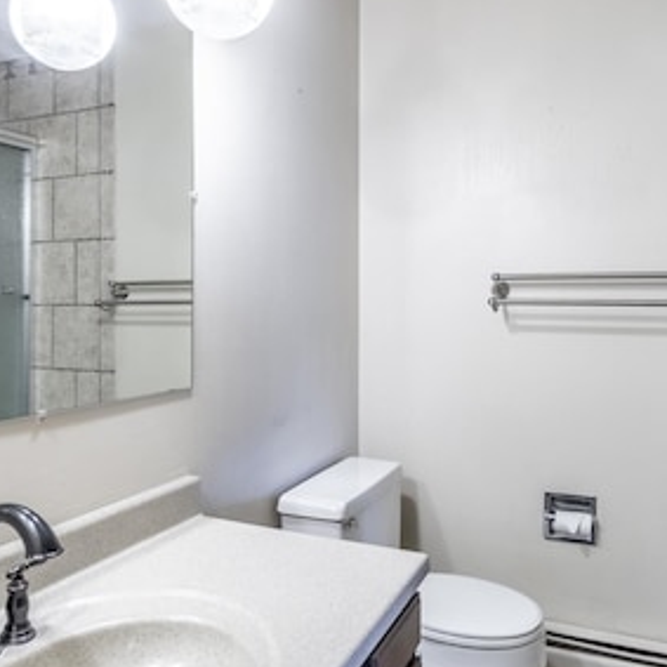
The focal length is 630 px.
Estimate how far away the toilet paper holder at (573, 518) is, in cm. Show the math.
Edge pixels: (569, 493), (569, 543)
Actual size ≈ 16.0 cm
Size in the image = 543 − 493 = 50 px
Depth = focal length × actual size / size in the image = 630 × 16.0 / 50 = 201.6 cm
